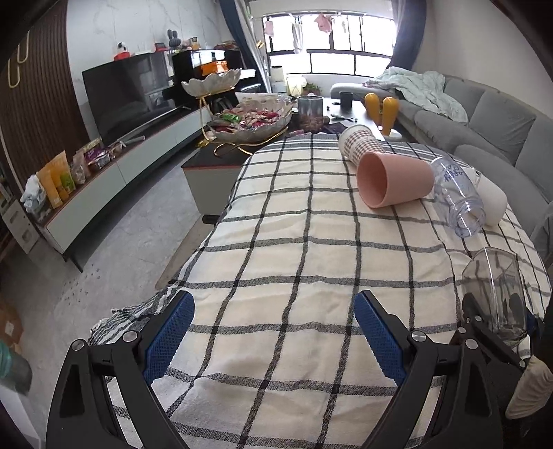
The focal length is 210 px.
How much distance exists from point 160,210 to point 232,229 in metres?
1.16

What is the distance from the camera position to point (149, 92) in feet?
4.62

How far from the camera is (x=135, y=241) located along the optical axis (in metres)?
1.01

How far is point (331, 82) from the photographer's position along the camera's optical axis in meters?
3.52

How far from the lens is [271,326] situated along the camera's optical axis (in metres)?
0.17

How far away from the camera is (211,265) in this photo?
22.1 cm

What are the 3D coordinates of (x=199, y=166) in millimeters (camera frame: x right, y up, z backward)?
(-239, 220, -629)

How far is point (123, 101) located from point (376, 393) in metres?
2.06

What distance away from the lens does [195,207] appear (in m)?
1.17

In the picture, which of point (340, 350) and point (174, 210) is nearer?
point (340, 350)

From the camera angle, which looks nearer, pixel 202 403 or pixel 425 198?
pixel 202 403

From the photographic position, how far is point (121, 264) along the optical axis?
0.90 meters

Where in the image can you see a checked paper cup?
(359, 143)

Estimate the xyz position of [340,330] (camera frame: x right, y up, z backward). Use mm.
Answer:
(55, -80, -159)

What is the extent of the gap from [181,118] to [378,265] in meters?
2.01

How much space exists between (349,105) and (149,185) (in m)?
1.59

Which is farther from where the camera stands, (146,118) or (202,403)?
(146,118)

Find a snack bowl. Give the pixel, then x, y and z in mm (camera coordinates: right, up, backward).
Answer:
[249, 121], at (-80, 364, -611)

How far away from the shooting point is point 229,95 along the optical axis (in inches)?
83.45
